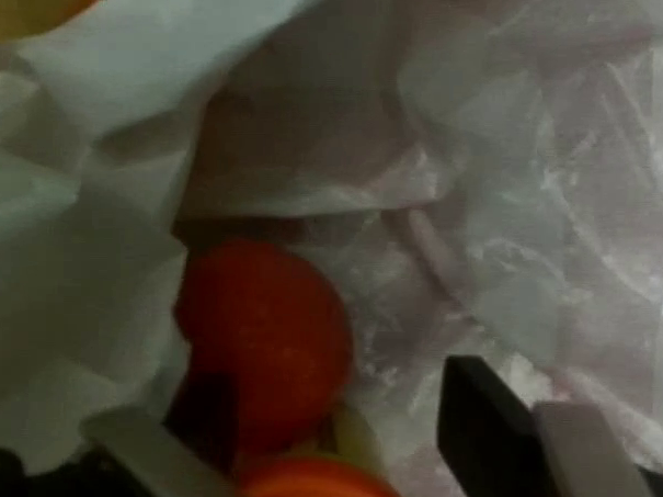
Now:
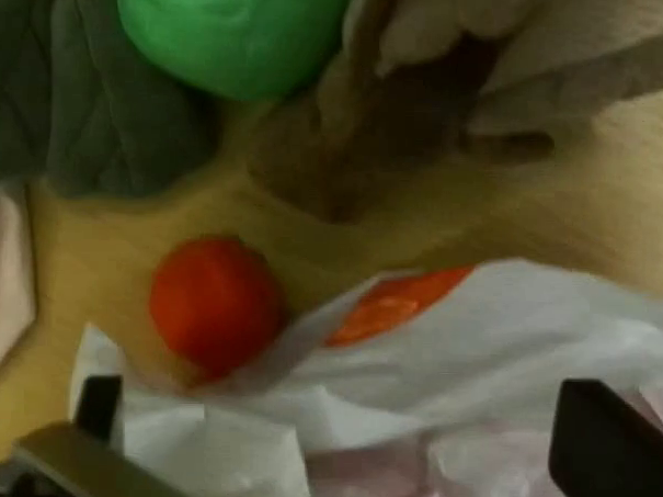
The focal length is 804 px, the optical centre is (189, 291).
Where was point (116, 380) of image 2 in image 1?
on the gripper
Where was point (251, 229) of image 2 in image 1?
out of view
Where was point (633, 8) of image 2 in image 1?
out of view
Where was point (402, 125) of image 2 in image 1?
out of view
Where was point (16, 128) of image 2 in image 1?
out of view
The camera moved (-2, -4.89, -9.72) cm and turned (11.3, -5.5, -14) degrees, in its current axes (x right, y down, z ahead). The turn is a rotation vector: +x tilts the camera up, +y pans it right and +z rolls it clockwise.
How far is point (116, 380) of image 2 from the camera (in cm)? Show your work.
In image 1: it moves with the camera, so can't triangulate
Depth by eye ≈ 15.1 cm
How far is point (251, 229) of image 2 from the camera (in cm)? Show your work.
In image 1: out of view, so can't triangulate
Depth by eye ≈ 29.7 cm
